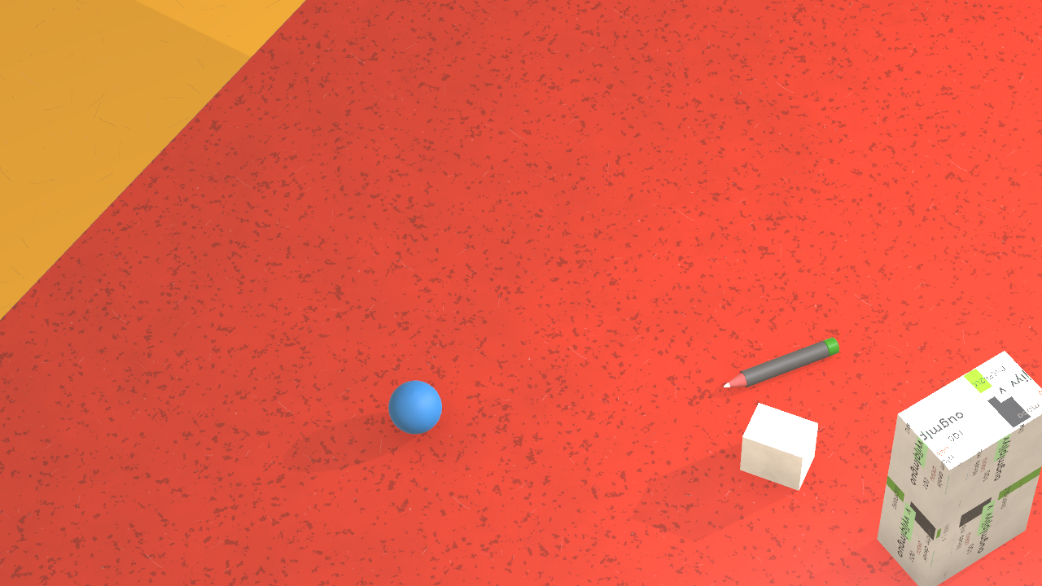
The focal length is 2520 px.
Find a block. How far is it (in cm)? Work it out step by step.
Position in the image: (778, 446)
Endpoints: (744, 434), (812, 458)
Size in pixels = sqrt((812 - 744)^2 + (458 - 434)^2) = 72 px
Real size ≈ 5.7 cm
Depth = focal length * real size / size in pixels = 2520 * 5.7 / 72 = 199.5 cm
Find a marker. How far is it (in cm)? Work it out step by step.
Position in the image: (785, 364)
Endpoints: (724, 386), (838, 343)
Size in pixels = sqrt((838 - 724)^2 + (386 - 343)^2) = 122 px
Real size ≈ 10.2 cm
Depth = focal length * real size / size in pixels = 2520 * 10.2 / 122 = 210.7 cm
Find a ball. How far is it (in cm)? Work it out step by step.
Position in the image: (415, 407)
Endpoints: (388, 407), (441, 407)
Size in pixels = 441 - 388 = 53 px
Real size ≈ 4.2 cm
Depth = focal length * real size / size in pixels = 2520 * 4.2 / 53 = 199.7 cm
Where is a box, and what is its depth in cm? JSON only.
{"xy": [963, 471], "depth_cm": 180.4}
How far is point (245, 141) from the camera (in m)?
2.219
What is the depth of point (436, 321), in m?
2.094
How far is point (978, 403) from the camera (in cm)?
182.1
